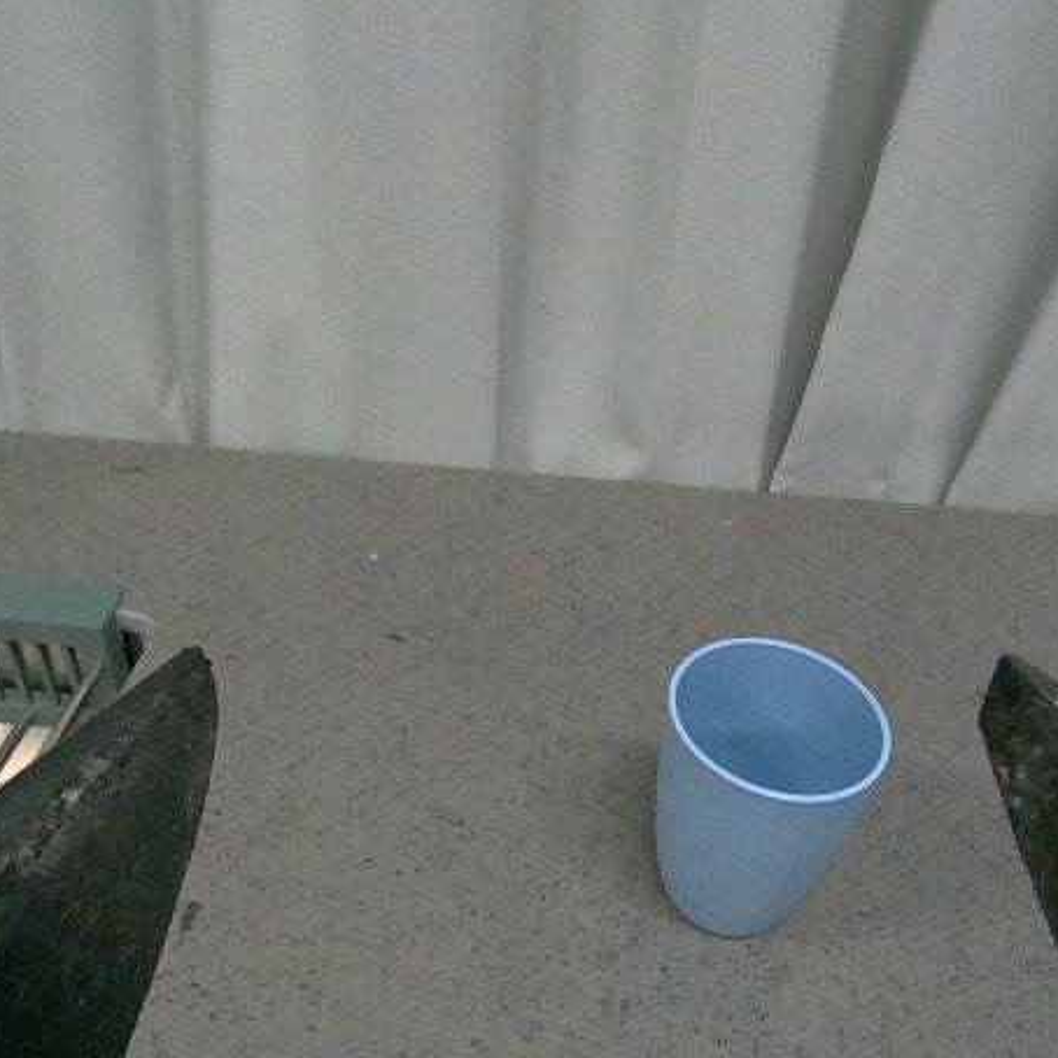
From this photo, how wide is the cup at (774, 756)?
7.1 centimetres

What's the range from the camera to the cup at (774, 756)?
38.3 centimetres

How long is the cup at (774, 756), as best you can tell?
11.3 centimetres

